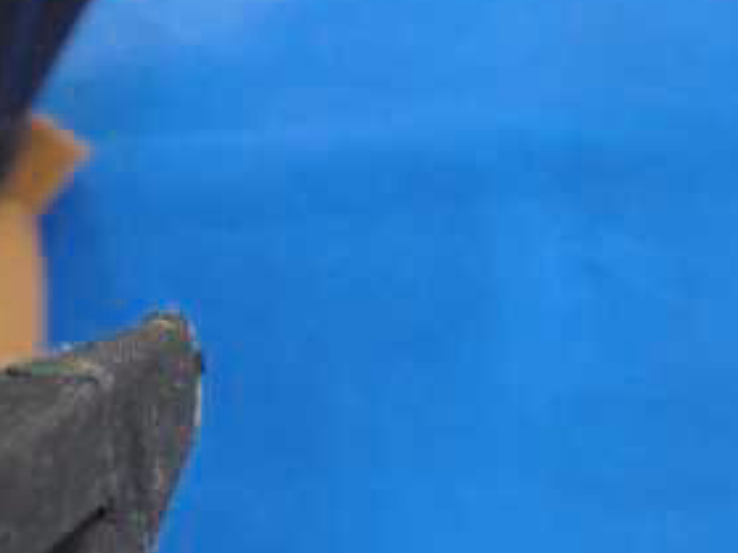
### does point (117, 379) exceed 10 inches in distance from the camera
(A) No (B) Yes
A

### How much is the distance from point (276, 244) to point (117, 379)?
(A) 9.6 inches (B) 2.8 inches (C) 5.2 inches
A

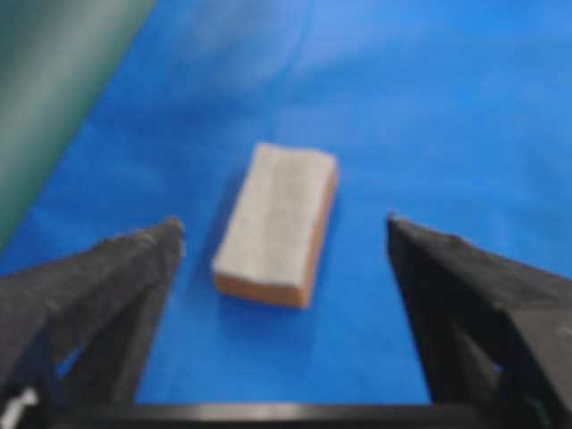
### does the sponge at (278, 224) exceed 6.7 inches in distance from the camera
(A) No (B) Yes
B

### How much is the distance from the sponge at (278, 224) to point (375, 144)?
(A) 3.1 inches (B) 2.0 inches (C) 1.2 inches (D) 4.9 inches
D

